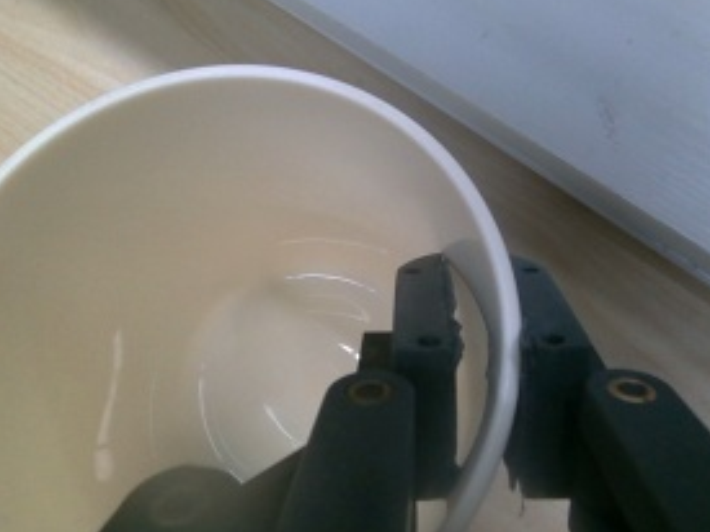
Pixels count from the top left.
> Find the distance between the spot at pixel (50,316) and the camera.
Estimated at 11.9 cm.
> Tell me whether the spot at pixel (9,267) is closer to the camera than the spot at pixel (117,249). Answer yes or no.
yes
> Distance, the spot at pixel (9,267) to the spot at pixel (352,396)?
approx 7.3 cm
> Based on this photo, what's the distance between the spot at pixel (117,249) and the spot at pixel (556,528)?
They're about 13.1 cm apart.
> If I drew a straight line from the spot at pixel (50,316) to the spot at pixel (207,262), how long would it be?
They're about 4.6 cm apart.
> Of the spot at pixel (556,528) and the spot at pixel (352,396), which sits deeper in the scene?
The spot at pixel (556,528), it's more distant.
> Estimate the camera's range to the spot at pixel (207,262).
It's roughly 15.9 cm from the lens.
